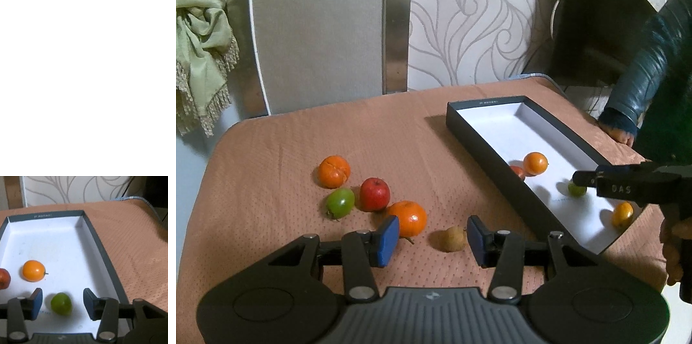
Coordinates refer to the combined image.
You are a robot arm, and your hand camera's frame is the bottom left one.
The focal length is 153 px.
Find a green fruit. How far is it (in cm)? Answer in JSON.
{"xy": [61, 304], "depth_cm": 17.2}
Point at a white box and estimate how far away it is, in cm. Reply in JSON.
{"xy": [52, 235], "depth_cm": 32.4}
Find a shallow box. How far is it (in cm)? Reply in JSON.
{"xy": [93, 235], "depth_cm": 26.7}
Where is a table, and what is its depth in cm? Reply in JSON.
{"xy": [152, 271], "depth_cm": 23.7}
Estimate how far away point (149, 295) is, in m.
0.200
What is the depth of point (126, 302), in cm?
15.2
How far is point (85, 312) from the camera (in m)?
0.187
